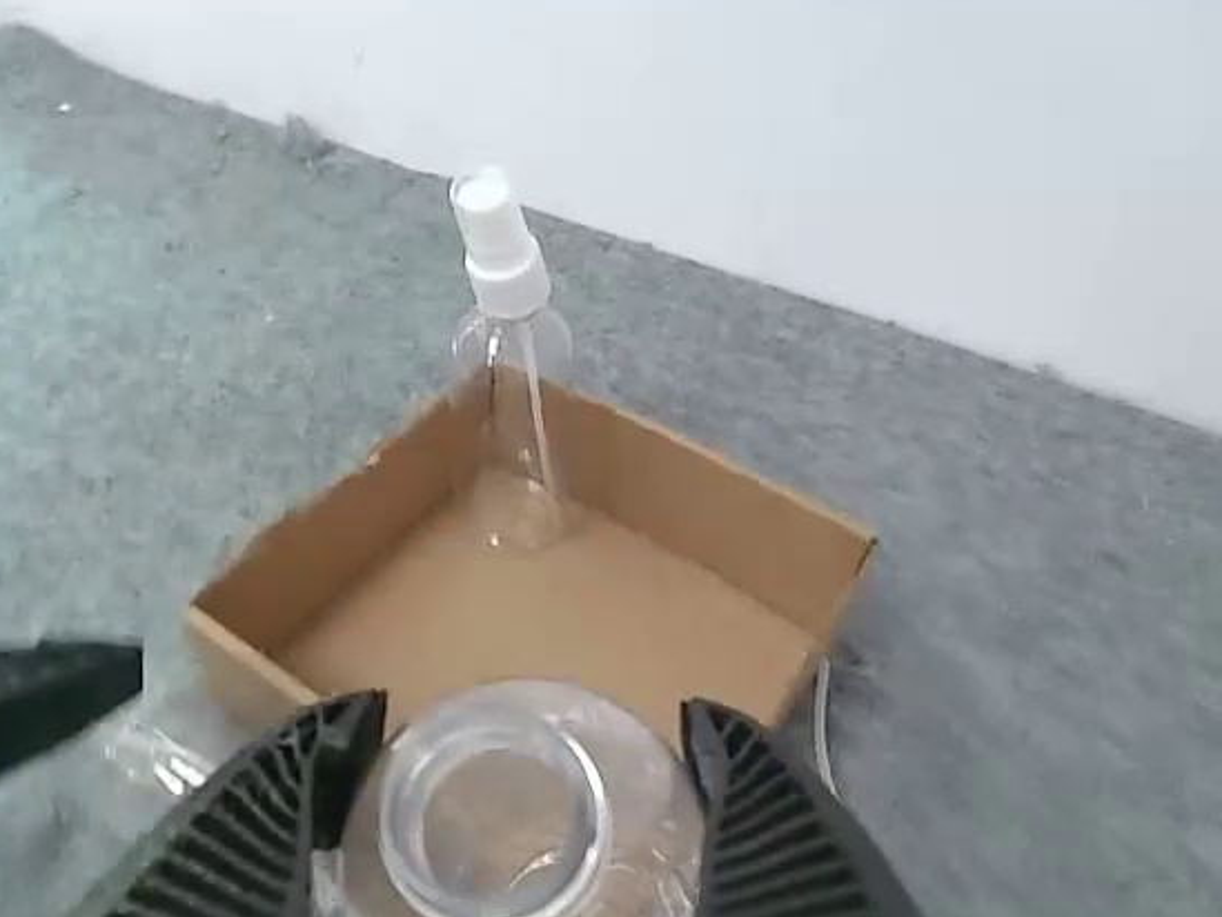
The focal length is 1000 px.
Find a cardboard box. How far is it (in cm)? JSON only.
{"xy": [700, 577], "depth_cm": 37.2}
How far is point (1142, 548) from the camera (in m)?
0.39
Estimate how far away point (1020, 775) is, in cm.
32.7
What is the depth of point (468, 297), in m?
0.49
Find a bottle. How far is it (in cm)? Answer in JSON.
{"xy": [513, 348], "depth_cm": 31.3}
